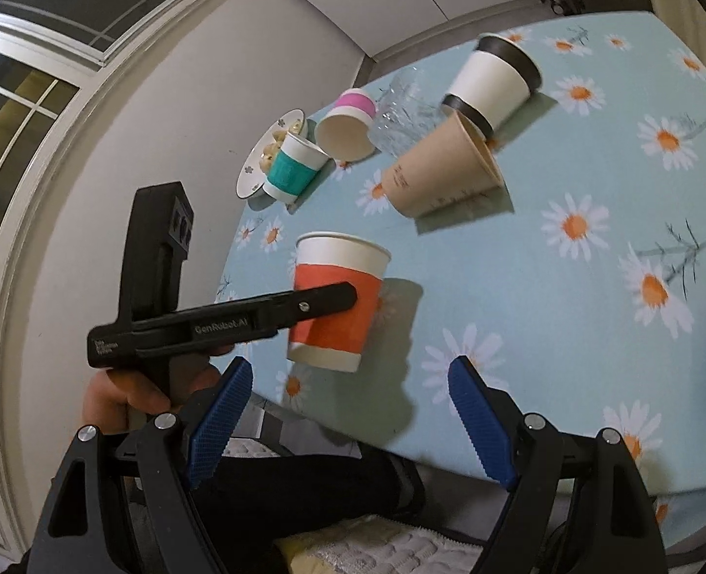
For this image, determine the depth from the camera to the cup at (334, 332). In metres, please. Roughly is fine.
approx. 0.20 metres

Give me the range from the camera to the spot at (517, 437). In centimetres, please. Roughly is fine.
approx. 7 centimetres

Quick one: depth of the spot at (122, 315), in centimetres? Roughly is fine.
approx. 13 centimetres

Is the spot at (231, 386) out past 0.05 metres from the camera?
yes

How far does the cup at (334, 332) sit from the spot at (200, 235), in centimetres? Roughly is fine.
approx. 72 centimetres

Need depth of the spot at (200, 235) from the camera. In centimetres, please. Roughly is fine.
approx. 75 centimetres

